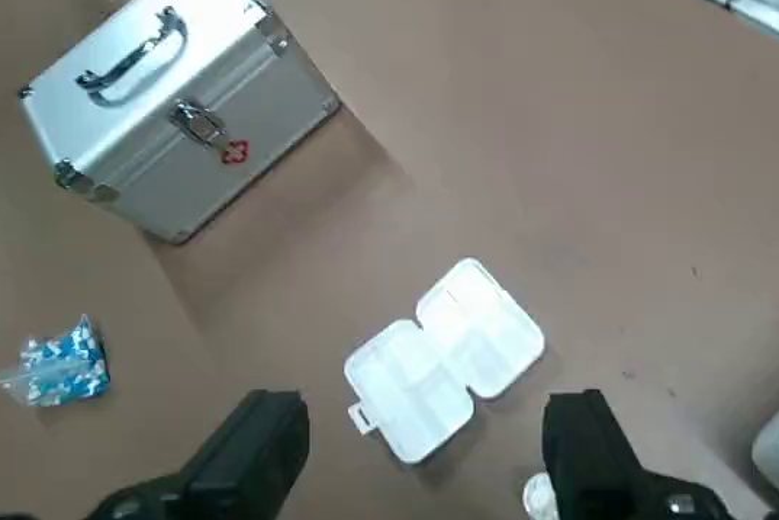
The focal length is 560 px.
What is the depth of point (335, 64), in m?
0.677
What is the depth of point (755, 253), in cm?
46.1
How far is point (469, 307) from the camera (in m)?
0.492
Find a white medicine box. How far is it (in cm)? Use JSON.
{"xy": [446, 359], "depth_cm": 48.0}
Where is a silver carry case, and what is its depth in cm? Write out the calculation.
Location: (176, 93)
Endpoints: (71, 191), (281, 20)
Apparent size = √((281 - 71)² + (191 - 20)²) = 271 px
True size ≈ 24.4 cm
Distance = focal length × true size / apparent size = 560 × 24.4 / 271 = 50.4 cm
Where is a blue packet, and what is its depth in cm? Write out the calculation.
Location: (52, 365)
Endpoints: (39, 340), (67, 402)
Apparent size = √((67 - 39)² + (402 - 340)²) = 68 px
True size ≈ 7.1 cm
Distance = focal length × true size / apparent size = 560 × 7.1 / 68 = 58.5 cm
